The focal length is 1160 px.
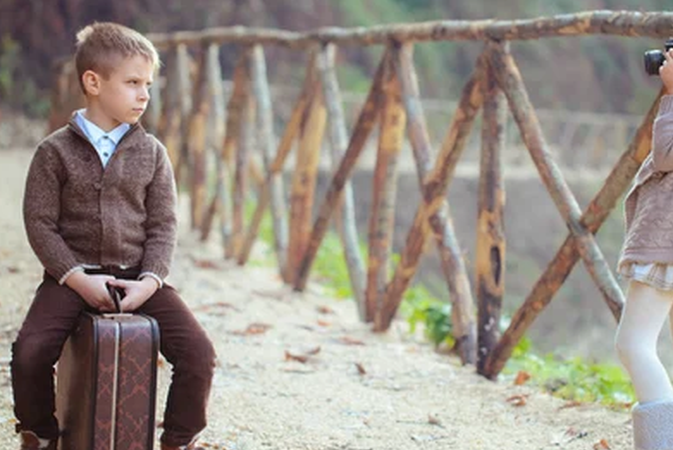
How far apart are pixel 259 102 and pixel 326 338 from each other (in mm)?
2410

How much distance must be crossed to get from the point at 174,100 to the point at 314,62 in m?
2.87

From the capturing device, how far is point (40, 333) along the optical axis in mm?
3208

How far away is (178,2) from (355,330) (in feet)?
50.1

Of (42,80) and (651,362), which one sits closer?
(651,362)

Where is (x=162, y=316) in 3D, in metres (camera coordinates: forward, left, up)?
(3.34, 0.49, -0.26)

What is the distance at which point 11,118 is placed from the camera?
17.8 m

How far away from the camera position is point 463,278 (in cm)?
545

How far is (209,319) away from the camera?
6049 mm

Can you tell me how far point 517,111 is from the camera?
16.0 feet

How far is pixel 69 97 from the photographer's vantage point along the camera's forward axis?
38.4 ft

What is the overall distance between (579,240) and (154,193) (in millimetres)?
1827

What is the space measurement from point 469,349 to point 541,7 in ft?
74.4

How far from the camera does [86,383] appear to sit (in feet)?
10.2

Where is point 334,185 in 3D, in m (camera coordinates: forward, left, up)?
(6.58, 0.01, 0.22)

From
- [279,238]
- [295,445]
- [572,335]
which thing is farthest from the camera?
[572,335]

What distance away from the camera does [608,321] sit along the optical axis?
17.2m

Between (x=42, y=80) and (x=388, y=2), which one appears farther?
(x=388, y=2)

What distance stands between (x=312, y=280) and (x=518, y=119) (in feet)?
10.9

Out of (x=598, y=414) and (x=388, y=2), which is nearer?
(x=598, y=414)

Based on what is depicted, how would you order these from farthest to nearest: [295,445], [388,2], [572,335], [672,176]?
[388,2]
[572,335]
[295,445]
[672,176]

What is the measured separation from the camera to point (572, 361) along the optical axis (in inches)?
252

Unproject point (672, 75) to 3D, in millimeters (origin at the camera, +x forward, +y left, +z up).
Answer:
(3136, -917, 410)
